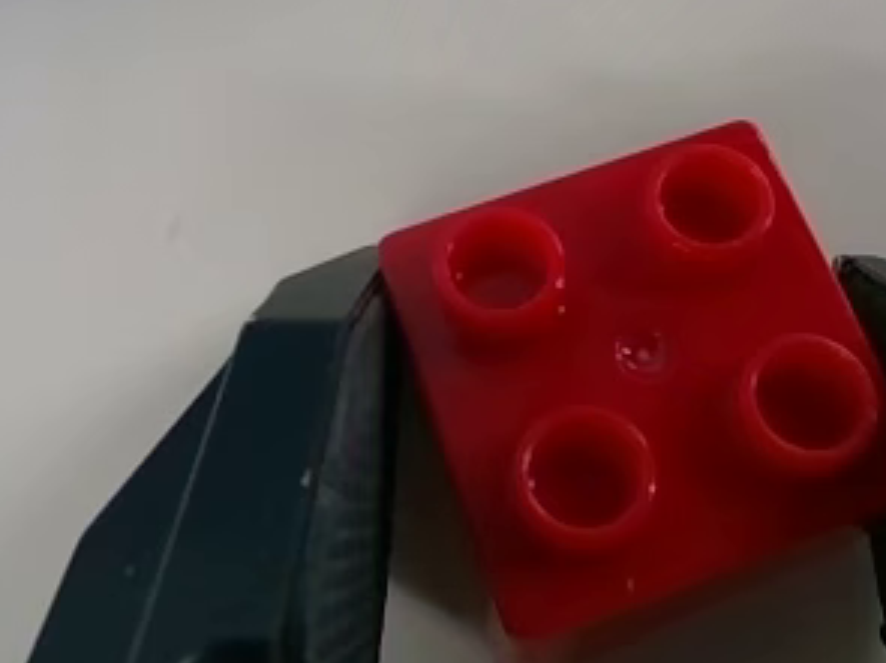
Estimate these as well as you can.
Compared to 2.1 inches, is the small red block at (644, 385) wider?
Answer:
No
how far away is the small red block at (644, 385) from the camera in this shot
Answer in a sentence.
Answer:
The camera sees the small red block at (644, 385) at a depth of 8.6 centimeters.
